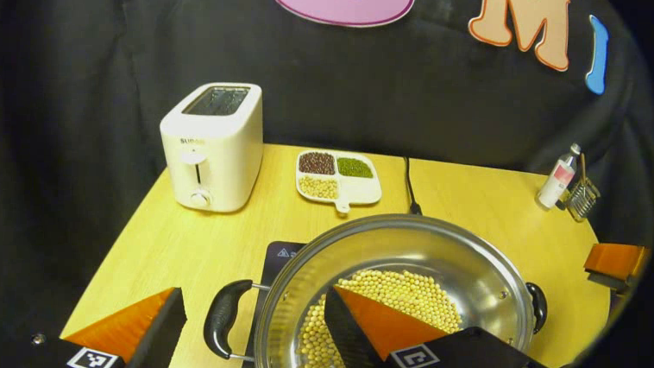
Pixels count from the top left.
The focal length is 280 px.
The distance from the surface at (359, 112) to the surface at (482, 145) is 321 millimetres.
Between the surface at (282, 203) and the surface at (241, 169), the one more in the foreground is the surface at (241, 169).
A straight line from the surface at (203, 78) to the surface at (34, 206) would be 443 millimetres long.
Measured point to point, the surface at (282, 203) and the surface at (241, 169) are 105 millimetres apart.
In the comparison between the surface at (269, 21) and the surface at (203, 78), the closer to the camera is the surface at (269, 21).
